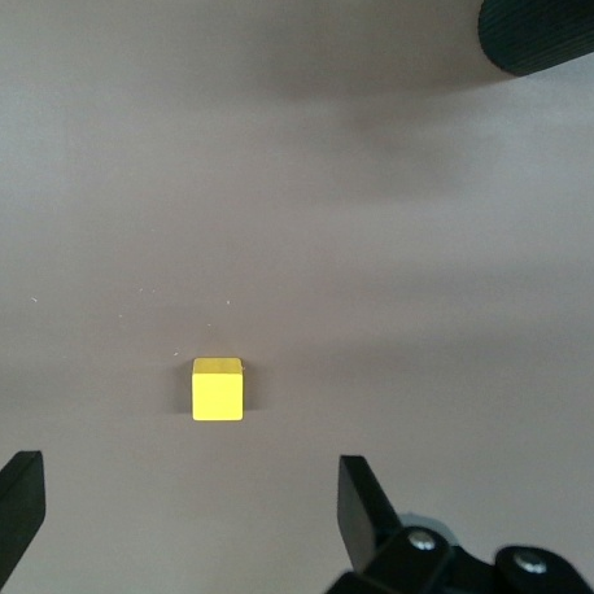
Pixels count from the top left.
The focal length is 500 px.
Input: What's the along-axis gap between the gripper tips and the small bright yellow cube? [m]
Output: 0.320
